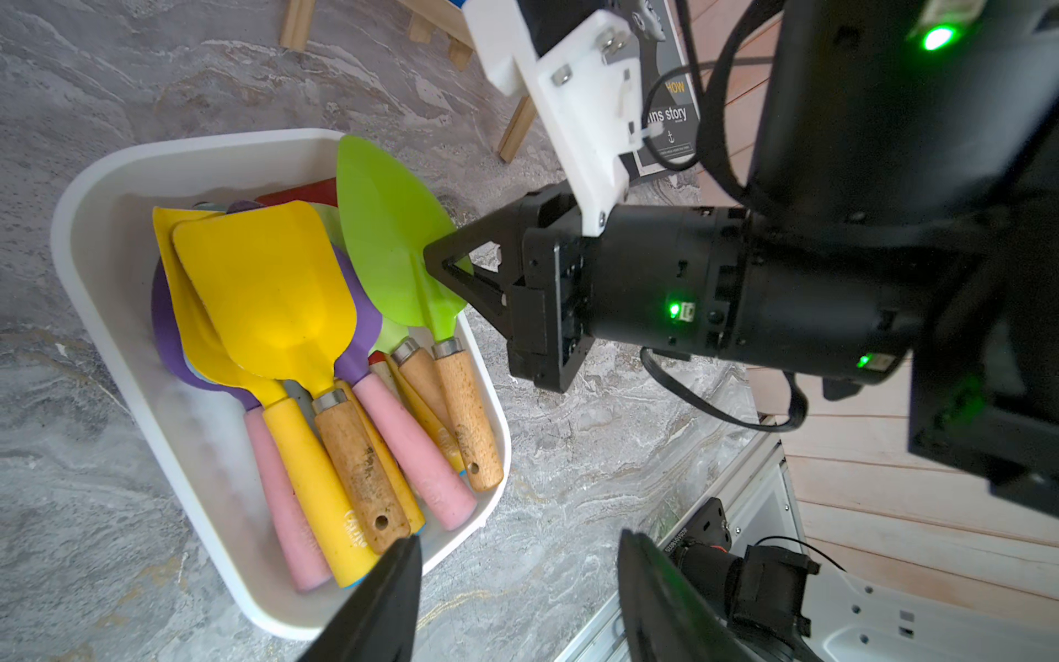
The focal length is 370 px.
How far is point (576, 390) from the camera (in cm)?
38.1
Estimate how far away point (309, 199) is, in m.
0.212
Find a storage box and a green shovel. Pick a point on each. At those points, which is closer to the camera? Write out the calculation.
Storage box: pixel (79, 246), depth ≈ 15.7 cm
Green shovel: pixel (389, 230), depth ≈ 19.1 cm
Depths: 15.7 < 19.1
Closer: storage box
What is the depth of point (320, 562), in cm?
20.7
